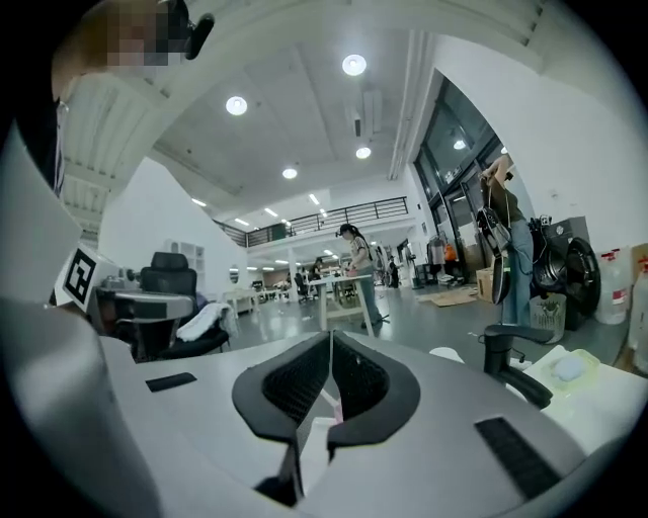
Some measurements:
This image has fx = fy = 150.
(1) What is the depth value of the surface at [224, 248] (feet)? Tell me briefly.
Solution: Maybe 13.1 ft.
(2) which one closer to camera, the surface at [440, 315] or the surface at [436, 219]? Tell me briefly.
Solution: the surface at [440, 315]
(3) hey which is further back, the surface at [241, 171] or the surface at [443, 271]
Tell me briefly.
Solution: I'd go with the surface at [241, 171].
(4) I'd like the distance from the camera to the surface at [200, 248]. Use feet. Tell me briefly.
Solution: That's 10.2 ft.
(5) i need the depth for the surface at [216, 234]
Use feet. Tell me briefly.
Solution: Depth: 12.2 ft.
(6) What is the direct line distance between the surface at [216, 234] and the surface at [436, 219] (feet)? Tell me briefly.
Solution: 22.3 ft
